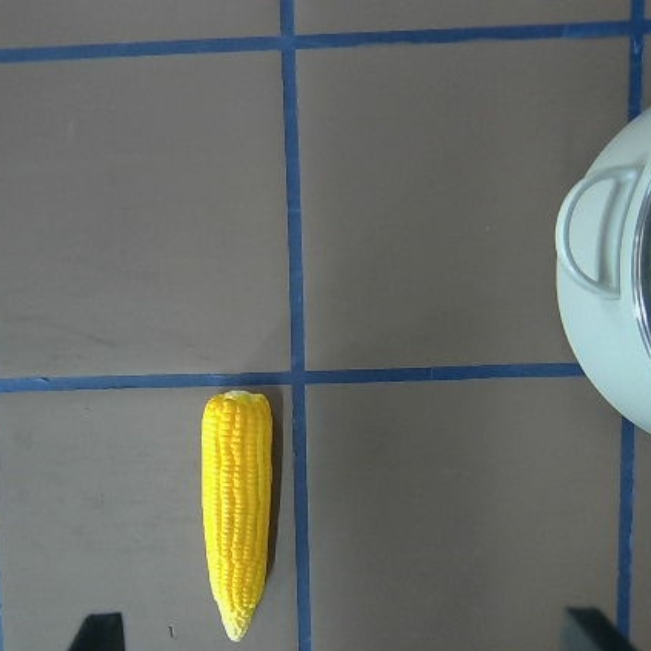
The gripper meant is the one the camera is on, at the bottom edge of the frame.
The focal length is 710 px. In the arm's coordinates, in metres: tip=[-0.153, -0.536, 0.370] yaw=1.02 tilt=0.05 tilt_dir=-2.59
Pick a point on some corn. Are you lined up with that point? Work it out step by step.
Corn: at (237, 516)
Going straight down, the gripper lands at: (321, 407)
Offset right in the picture ≈ -0.058 m
Offset up in the picture ≈ -0.070 m
Picture right, in the arm's axes = (cos(yaw), sin(yaw)) = (cos(1.02), sin(1.02)) = (0.523, 0.852)
Picture up, in the arm's axes = (-sin(yaw), cos(yaw)) = (-0.852, 0.523)
Move = offset right × picture right + offset up × picture up = -0.058 × (0.523, 0.852) + (-0.070) × (-0.852, 0.523) = (0.029, -0.086) m
Target = tip + move = (-0.153, -0.536) + (0.029, -0.086) = (-0.124, -0.622) m
Distance to move = √(0.029² + (-0.086)²) = 0.091 m
Lined up (within 0.02 m)? 0.091 ≥ 0.02, so no
